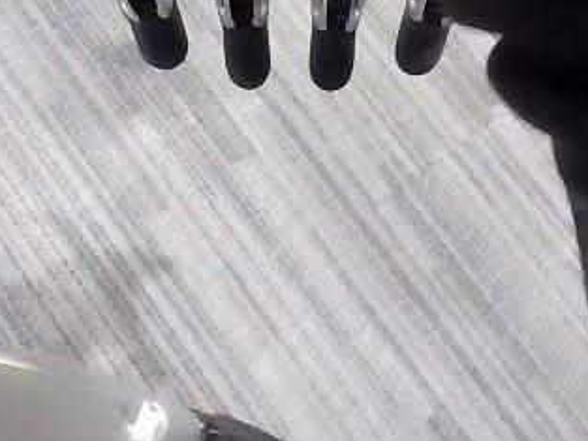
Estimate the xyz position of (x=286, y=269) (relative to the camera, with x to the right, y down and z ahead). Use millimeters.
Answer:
(-7, 48, 570)

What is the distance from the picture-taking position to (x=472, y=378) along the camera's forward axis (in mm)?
575

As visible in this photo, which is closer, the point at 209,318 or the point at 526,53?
the point at 526,53

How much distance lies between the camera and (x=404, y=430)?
54.5cm

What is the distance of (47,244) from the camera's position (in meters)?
0.529

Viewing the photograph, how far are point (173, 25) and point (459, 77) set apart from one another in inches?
23.67

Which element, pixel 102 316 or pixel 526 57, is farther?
pixel 102 316

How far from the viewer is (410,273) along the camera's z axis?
59.8 centimetres

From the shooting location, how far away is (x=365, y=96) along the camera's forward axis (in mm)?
656

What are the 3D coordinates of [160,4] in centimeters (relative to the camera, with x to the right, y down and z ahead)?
(-3.4, -5.6, 14.7)

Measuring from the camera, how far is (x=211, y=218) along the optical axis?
1.868 feet

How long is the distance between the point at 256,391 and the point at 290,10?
43.2 centimetres

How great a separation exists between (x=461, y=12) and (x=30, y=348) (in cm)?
51.4

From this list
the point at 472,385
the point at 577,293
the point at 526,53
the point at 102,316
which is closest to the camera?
the point at 526,53

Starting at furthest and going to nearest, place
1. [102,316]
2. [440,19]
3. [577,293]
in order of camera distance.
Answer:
[577,293]
[102,316]
[440,19]

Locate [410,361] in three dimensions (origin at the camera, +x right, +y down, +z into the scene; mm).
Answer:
(117, 140, 566)

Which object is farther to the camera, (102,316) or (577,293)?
(577,293)

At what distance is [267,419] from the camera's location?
20.60 inches

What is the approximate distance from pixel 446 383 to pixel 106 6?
20.93 inches

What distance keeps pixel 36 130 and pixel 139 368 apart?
0.824 ft

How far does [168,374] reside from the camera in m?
0.517

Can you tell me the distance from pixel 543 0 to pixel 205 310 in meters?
0.506

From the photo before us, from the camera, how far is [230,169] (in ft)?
1.933
